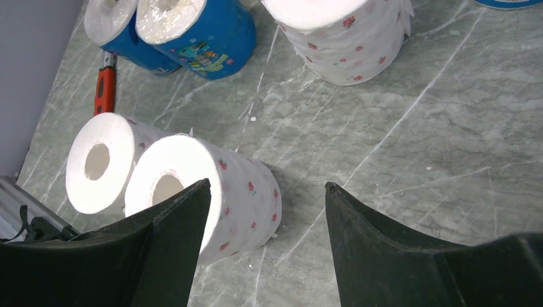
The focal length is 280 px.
Operator: In pixel coordinates, is x of the orange tool handle minus x of the red-dotted white roll at pixel x=344, y=33 positive or negative?
[A] positive [B] negative
Robot: B
Operator: If you kept only the pixel columns with index below width / 2, would the orange tool handle still be visible?
[A] yes [B] no
Robot: A
Operator: A shout from the camera bounces off each object. Which of the red-dotted white roll at pixel x=344, y=33 or the orange tool handle sends its echo back quicker?
[A] the orange tool handle [B] the red-dotted white roll
Robot: B
Operator: In a left-right mirrored copy of the photo, which side of the blue roll at pixel x=200, y=31 is the red-dotted white roll at pixel x=344, y=33 on, left or right?
[A] right [B] left
Robot: B
Operator: If the two objects were slid sideways until they lined up along the camera's line of sight, which would block the other from view, the orange tool handle or the red-dotted white roll at pixel x=344, y=33?
[A] the orange tool handle [B] the red-dotted white roll
Robot: B
